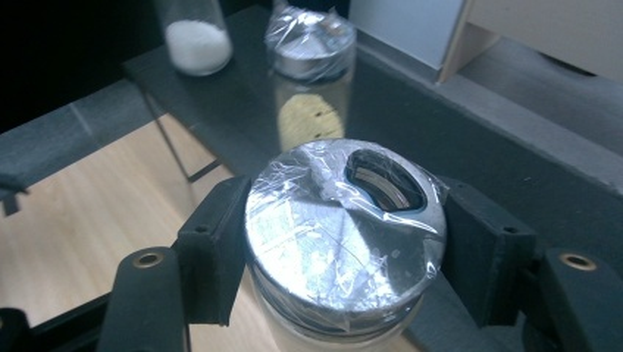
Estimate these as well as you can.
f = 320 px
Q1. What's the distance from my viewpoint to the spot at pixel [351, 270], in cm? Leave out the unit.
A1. 8.2

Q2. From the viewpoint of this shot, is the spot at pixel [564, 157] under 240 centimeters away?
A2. yep

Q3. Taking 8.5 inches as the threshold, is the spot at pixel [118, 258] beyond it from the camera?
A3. yep

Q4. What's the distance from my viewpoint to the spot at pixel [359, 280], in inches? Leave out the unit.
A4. 3.2

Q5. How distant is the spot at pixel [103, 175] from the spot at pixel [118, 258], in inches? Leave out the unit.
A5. 7.9

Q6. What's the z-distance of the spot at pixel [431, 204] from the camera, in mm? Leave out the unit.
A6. 94

